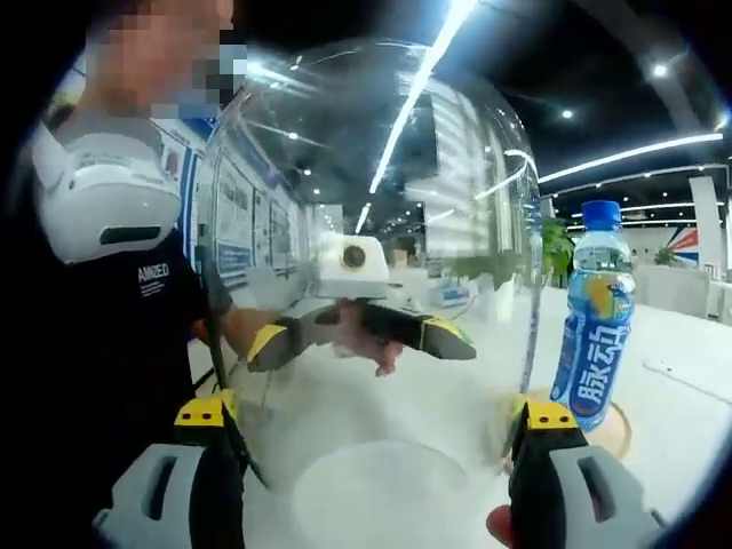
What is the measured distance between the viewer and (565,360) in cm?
15.7

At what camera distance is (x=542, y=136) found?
7.688 feet

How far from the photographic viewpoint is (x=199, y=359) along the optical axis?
1.469 metres

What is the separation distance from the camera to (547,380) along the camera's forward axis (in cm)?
26.1

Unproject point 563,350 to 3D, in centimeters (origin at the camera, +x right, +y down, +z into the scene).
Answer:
(17.1, 6.3, 16.5)

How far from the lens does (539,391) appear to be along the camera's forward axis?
0.729 ft

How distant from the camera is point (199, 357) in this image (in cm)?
147.1

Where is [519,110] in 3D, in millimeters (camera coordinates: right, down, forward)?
(1797, -2137, 2035)

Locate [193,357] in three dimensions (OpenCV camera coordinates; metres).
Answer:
(-1.407, 0.587, 1.415)

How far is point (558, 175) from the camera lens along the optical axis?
3097mm

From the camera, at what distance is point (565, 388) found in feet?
0.492

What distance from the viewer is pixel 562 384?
15.6 cm
